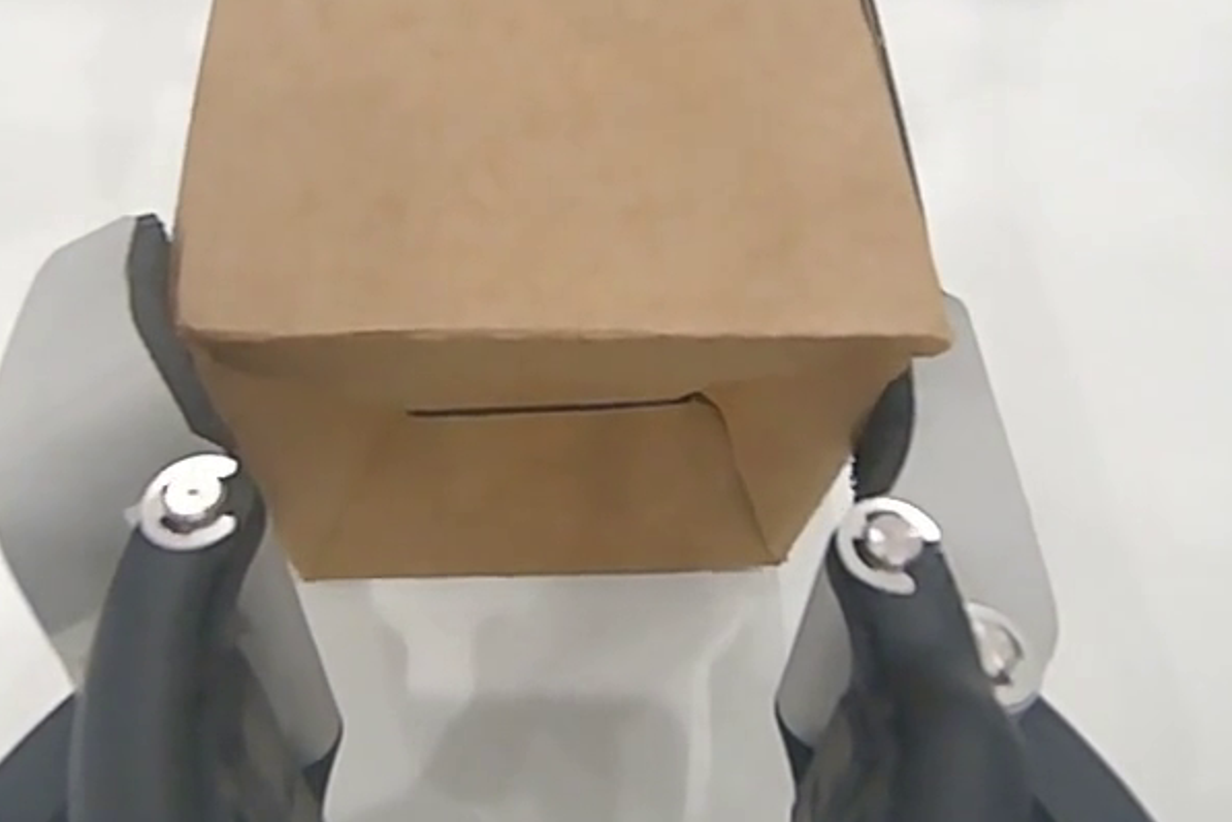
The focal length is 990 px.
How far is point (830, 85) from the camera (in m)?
0.115
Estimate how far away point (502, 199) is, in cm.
10.4
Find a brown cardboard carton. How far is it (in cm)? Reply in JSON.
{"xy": [554, 224], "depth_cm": 10.2}
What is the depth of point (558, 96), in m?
0.112
